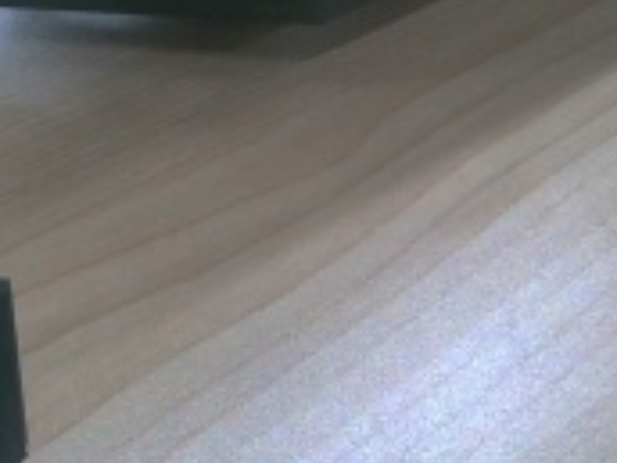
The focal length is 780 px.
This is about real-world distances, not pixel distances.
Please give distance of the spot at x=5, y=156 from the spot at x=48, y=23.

about 37 mm

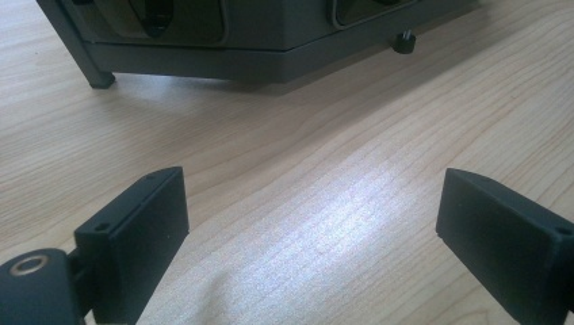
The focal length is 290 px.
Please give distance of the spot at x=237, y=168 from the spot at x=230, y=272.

about 39 mm

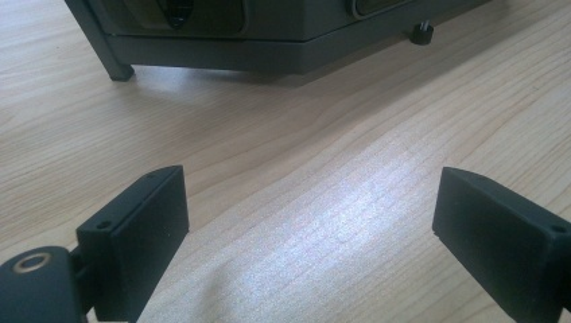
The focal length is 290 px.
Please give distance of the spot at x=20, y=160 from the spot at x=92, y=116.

about 31 mm

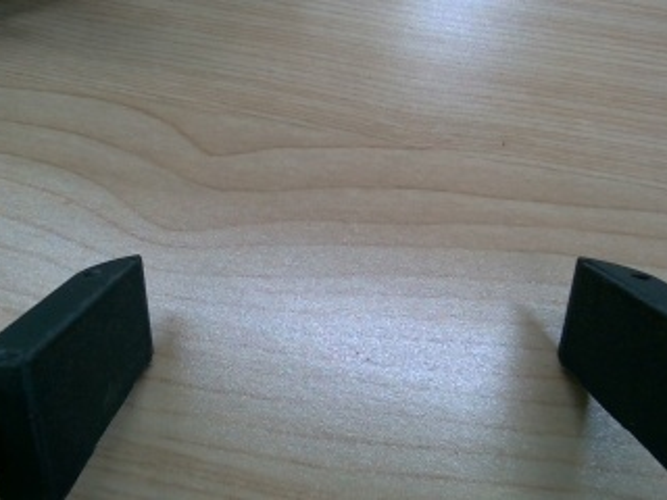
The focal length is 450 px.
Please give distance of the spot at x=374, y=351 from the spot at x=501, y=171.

about 78 mm

